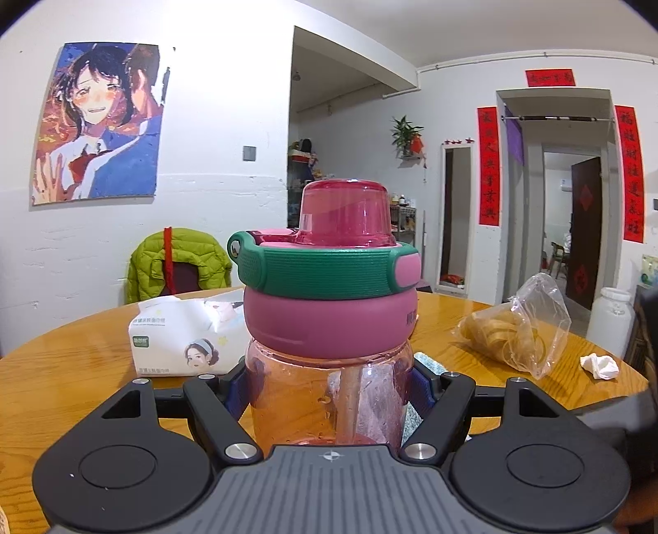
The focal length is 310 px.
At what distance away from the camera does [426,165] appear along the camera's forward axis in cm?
275.0

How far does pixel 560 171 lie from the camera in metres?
2.894

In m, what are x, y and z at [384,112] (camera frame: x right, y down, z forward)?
(0.561, -1.960, 2.950)

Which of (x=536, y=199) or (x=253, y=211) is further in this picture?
(x=536, y=199)

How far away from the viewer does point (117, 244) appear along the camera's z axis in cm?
121.1

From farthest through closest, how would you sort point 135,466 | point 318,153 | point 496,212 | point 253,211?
point 318,153
point 496,212
point 253,211
point 135,466

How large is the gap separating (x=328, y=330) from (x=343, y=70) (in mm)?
3484

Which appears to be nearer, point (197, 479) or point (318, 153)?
point (197, 479)

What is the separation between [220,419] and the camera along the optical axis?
0.073 m

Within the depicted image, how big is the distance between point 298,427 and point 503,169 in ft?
9.449

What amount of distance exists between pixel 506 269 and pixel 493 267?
1.870 ft

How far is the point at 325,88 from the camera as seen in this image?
3117 millimetres

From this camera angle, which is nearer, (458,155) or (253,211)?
(253,211)

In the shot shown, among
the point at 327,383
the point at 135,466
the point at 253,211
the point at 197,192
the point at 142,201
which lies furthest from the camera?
the point at 253,211

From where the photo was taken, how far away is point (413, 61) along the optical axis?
2460mm

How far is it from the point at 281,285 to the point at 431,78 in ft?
11.099

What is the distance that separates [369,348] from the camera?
0.092m

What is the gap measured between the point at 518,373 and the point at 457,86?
303.1 centimetres

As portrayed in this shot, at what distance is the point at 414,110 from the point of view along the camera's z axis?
269.6 centimetres

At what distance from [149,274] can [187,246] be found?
231 mm

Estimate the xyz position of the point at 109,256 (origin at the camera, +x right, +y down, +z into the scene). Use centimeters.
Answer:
(-108.6, -15.8, 118.9)

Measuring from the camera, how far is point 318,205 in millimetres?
97

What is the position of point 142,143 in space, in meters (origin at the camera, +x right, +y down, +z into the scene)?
(-0.954, -0.731, 1.187)
